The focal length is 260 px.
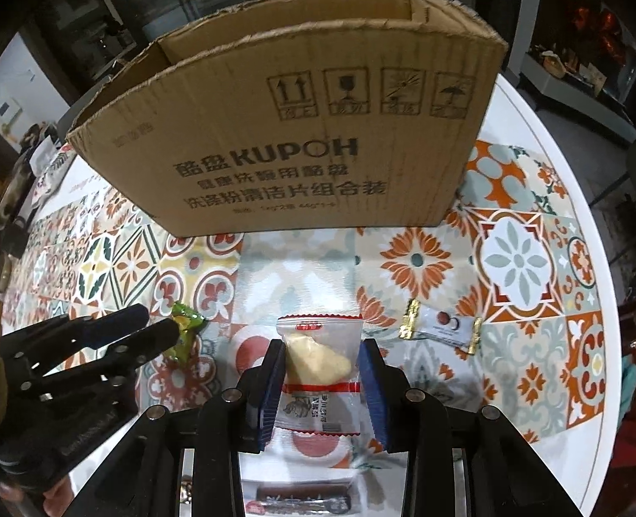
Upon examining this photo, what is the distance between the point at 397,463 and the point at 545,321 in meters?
0.16

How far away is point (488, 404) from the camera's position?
13.1 cm

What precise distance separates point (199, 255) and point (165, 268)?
40 mm

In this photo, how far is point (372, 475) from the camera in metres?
0.13

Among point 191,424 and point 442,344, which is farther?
point 442,344

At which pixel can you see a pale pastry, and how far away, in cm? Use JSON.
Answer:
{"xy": [319, 365], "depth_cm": 11.8}

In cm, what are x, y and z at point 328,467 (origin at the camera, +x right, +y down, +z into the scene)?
(0.6, 13.8, 13.3)

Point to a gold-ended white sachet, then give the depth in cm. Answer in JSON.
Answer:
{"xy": [442, 327], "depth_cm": 15.0}

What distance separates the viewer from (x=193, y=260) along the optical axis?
0.21 meters

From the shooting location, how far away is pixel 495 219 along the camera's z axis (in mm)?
184

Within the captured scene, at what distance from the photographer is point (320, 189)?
15.2 cm

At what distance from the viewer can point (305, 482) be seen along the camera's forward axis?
130mm

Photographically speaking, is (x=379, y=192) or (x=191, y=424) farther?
(x=379, y=192)

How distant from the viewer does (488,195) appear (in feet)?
0.64

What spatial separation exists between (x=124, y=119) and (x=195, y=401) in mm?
194

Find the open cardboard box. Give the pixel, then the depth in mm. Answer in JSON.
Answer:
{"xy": [302, 154], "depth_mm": 124}

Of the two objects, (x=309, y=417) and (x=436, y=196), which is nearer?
(x=309, y=417)

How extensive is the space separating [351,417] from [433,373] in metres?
0.07

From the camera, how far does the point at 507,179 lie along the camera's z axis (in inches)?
7.81

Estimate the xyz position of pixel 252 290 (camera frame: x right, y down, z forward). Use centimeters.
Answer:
(-5.0, 2.4, 19.3)
